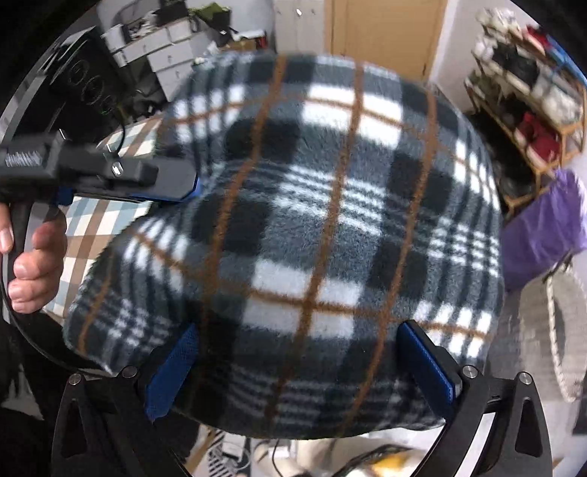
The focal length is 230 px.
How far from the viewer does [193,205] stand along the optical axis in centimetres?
9.6

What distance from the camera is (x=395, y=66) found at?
4.281 feet

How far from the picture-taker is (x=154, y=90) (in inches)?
49.12

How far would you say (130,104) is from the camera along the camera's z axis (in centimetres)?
130.5

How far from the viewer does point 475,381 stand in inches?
2.03

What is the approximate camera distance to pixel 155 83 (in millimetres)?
1222

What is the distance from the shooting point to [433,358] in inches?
2.76

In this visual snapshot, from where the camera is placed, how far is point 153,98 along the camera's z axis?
1.294 meters

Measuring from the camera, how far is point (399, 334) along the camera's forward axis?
93 millimetres

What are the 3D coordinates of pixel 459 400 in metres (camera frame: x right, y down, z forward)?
(0.056, 0.054, 0.048)
